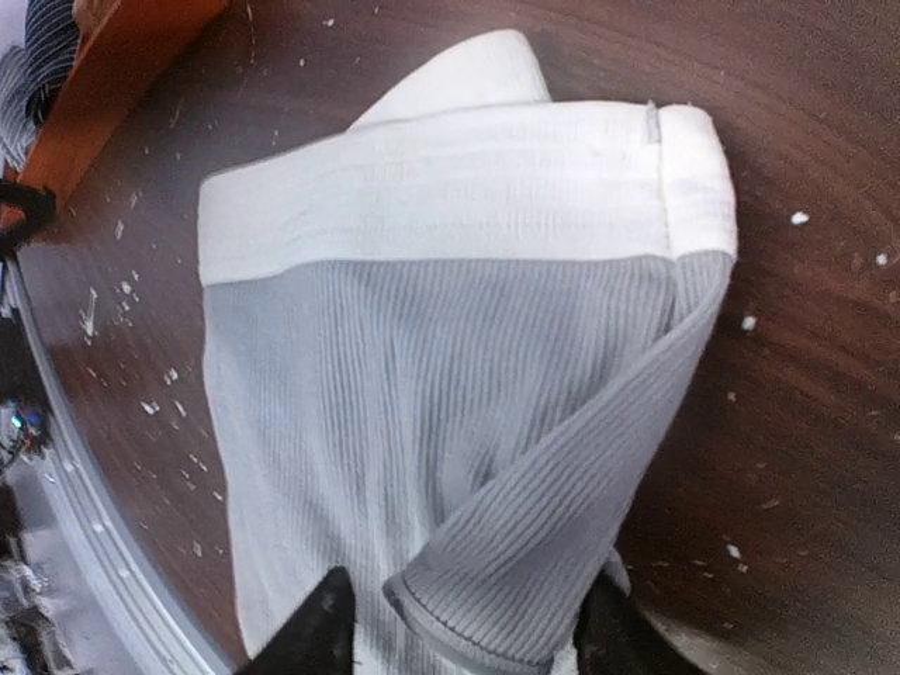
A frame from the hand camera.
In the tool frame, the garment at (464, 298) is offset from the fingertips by 0 cm right, 5 cm up and 4 cm forward.
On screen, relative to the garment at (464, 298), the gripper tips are lower.
